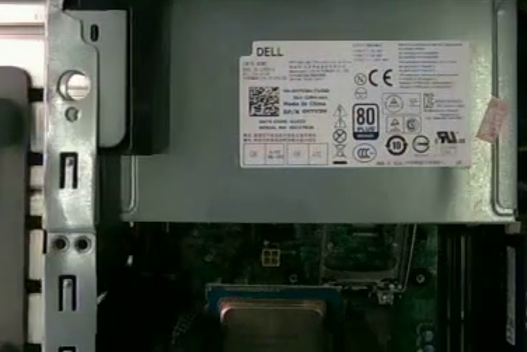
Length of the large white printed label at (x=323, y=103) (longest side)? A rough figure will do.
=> 8 cm
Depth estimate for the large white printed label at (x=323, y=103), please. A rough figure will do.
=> 19 cm
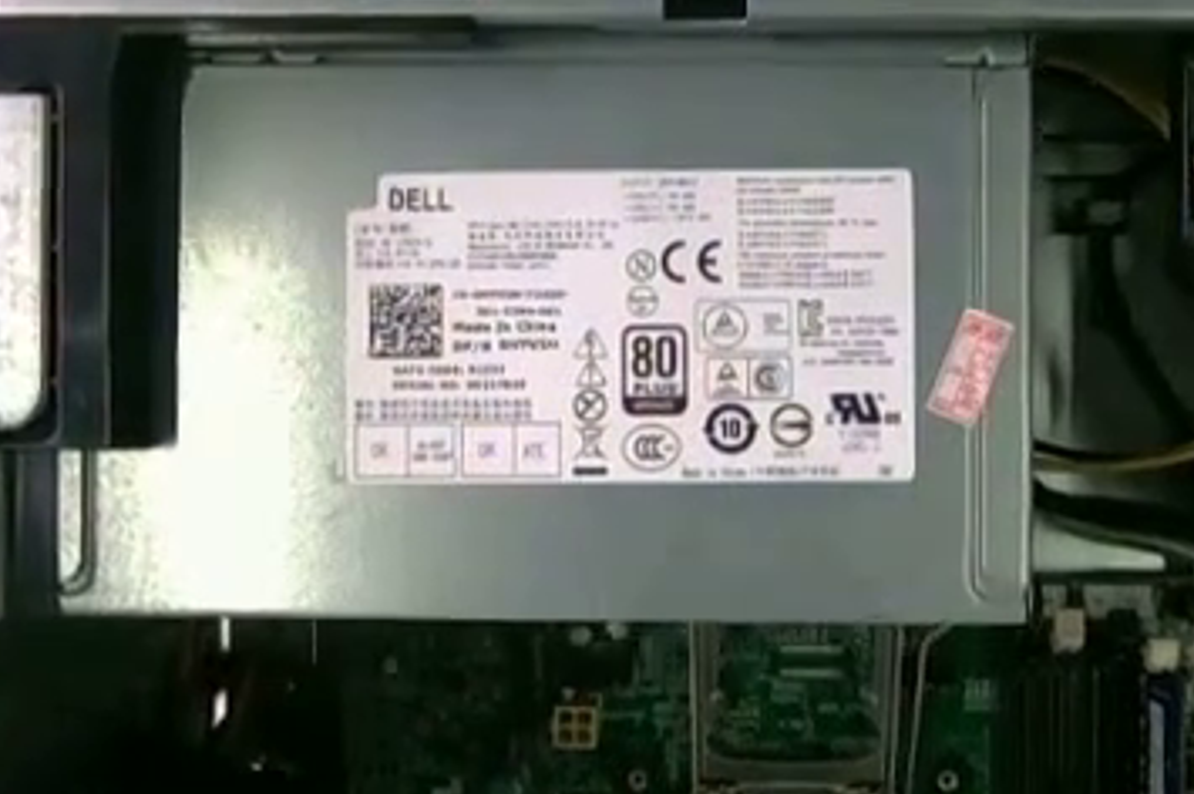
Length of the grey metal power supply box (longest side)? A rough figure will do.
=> 12 cm
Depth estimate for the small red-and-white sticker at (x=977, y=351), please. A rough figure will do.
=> 18 cm
